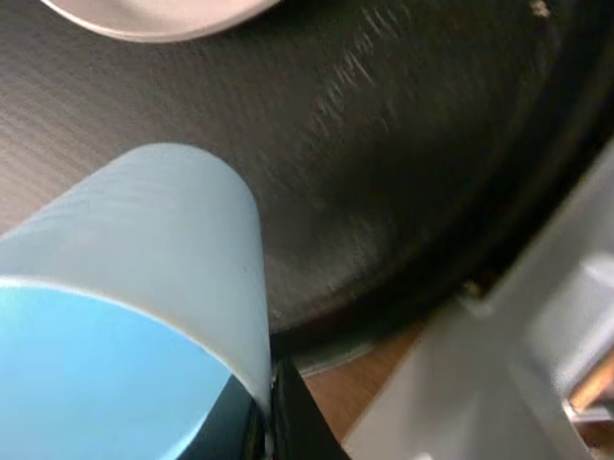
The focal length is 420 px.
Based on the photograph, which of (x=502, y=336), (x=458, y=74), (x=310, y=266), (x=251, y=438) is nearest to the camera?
(x=251, y=438)

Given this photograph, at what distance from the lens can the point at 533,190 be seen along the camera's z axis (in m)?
0.148

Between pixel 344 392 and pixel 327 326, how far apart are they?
3.6 centimetres

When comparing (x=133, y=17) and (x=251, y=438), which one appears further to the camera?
(x=133, y=17)

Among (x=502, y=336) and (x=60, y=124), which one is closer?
(x=502, y=336)

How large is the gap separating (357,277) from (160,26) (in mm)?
130

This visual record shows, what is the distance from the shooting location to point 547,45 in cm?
15.0

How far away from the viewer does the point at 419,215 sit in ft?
0.551

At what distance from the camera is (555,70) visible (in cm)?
15.0

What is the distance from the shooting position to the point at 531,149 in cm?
15.2

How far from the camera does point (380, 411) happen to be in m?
0.175

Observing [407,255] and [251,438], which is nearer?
[251,438]

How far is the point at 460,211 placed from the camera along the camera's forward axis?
0.164 m

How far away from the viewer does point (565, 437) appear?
9.3 cm

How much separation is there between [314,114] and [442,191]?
58mm

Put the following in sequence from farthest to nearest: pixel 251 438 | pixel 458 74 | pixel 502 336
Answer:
pixel 458 74 > pixel 502 336 > pixel 251 438

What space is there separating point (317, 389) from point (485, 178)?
0.376 ft

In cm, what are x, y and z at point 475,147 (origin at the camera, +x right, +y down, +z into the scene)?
(6.1, -3.0, 16.0)

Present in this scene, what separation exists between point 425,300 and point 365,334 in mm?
26

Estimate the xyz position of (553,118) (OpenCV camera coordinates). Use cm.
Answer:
(8.2, -3.8, 14.8)

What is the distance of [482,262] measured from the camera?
15.2 cm

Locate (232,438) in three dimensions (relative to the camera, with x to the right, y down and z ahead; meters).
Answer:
(-0.011, 0.030, 0.060)
